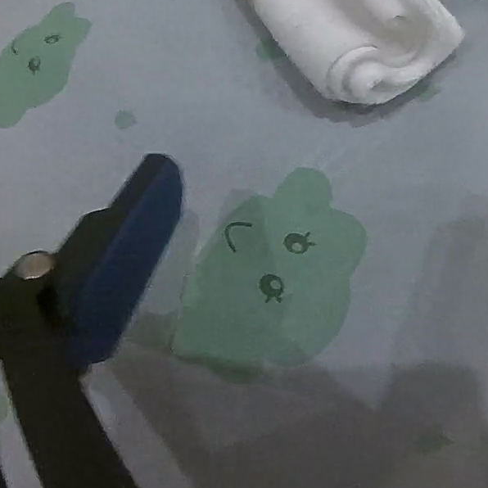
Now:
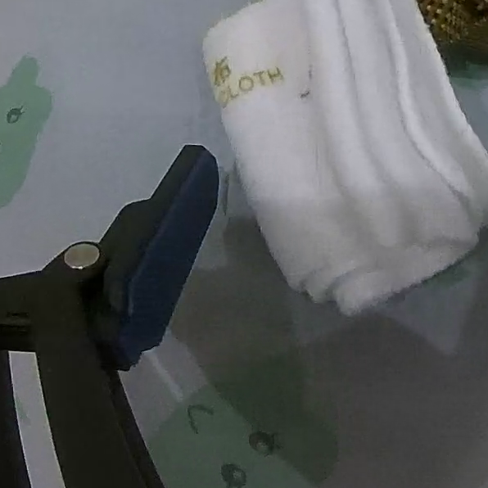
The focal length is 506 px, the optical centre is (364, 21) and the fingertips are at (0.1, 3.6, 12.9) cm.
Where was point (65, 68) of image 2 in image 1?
[101, 5]
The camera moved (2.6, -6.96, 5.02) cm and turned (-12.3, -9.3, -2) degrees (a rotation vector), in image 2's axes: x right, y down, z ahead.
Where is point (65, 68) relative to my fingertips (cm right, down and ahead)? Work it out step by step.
In image 1: (101, 5)
Lens distortion: significant, but it mostly cancels in the depth
Corrected for the turn = (101, 5) rotated by (12.3, 9.3, 2) degrees = (194, -109)
Parallax in y = -109 − 68 = -177 px
Pixels from centre = -109 − 21 = -130 px
Depth = (focal length × move down − pixels from centre × move ahead) ÷ parallax = (506 × (-6.96) − (-130) × 5.02) ÷ (-177) = (-3521.76 − (-652.6)) ÷ (-177) = -2869.16 ÷ (-177) = 16.2 cm
Right of the camera ≈ -11.0 cm
Down from the camera ≈ 1.7 cm
Offset = (right, down, depth) − fingertips = (-11.0, 1.7, 16.2) − (0.1, 3.6, 12.9) = (-11.1, -1.9, 3.3) cm
Between the fingers? no
